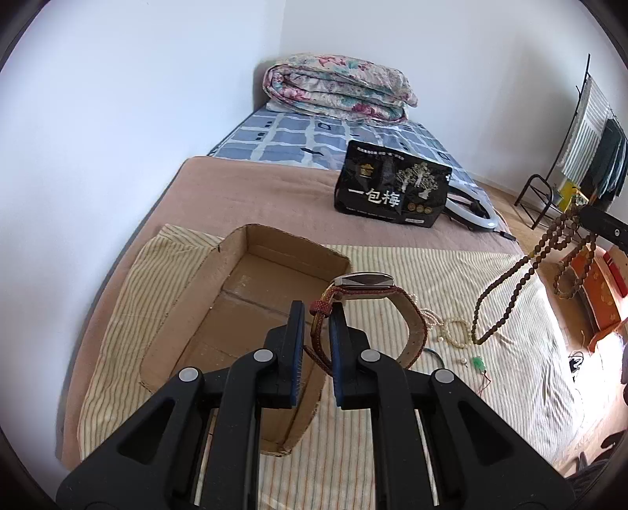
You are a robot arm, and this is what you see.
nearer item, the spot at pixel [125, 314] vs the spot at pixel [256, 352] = spot at pixel [256, 352]
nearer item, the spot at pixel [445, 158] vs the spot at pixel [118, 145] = spot at pixel [118, 145]
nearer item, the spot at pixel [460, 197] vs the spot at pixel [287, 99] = spot at pixel [460, 197]
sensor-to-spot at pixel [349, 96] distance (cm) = 98.5
